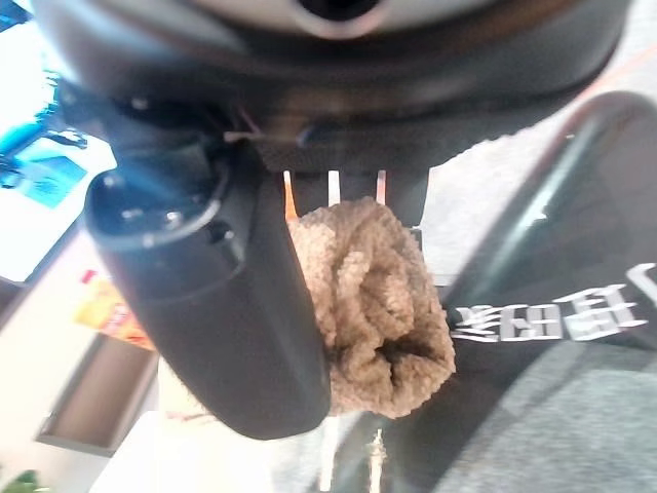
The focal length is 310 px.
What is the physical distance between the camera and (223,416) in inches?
3.32

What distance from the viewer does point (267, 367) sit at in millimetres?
74

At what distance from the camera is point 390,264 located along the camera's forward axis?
0.305 feet

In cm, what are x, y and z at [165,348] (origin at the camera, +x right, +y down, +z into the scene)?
(-3.5, 2.0, 6.7)

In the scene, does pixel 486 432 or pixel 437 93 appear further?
pixel 486 432

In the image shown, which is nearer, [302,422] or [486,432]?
[302,422]

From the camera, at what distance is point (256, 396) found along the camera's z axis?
8.0 centimetres

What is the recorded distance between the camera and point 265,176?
0.063 metres

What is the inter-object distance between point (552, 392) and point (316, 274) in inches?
5.56

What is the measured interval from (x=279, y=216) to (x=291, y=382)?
43 mm

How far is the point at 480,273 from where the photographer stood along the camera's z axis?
208mm

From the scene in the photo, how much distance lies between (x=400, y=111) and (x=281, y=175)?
0.036 meters

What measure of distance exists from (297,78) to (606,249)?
0.187 m

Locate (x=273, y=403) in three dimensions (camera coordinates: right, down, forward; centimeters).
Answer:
(-1.5, 3.9, 8.3)

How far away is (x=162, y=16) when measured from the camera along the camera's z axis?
1.55 inches

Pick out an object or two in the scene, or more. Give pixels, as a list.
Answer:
- cloth [376, 307]

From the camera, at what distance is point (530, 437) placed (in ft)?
0.490

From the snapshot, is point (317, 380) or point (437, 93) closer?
point (437, 93)
